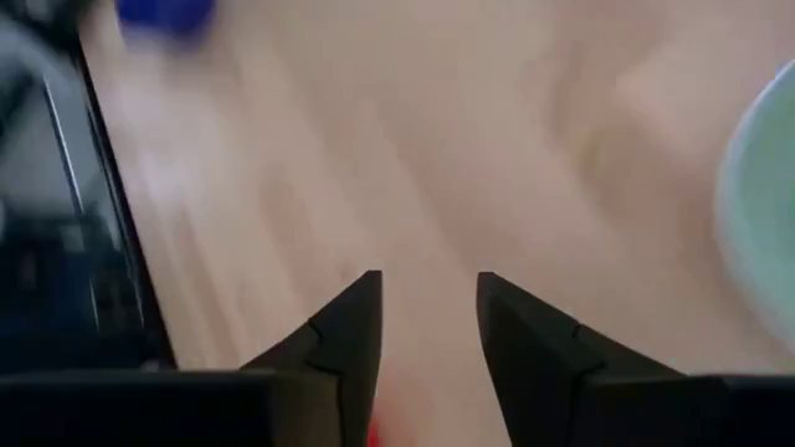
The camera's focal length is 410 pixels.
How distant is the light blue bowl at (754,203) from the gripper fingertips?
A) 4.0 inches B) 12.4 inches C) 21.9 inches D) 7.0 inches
D) 7.0 inches
